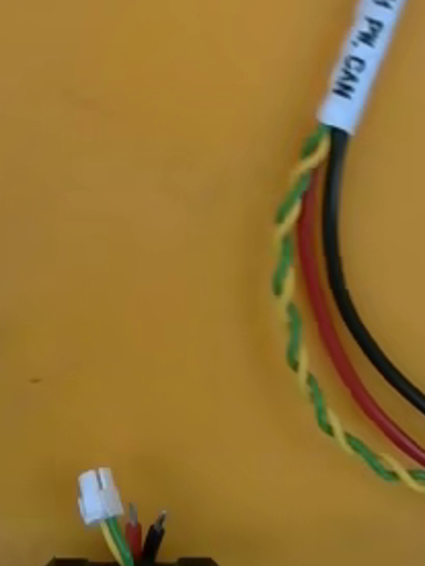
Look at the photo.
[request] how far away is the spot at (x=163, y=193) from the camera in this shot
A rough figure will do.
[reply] I'd estimate 10 cm.
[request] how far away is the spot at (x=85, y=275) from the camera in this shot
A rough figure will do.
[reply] I'd estimate 10 cm.
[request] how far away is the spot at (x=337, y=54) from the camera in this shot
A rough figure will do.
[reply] I'd estimate 9 cm.
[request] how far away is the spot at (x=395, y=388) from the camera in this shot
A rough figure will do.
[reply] I'd estimate 11 cm.
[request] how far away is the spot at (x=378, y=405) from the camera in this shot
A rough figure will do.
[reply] I'd estimate 11 cm.
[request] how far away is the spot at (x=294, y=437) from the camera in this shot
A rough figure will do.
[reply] I'd estimate 11 cm.
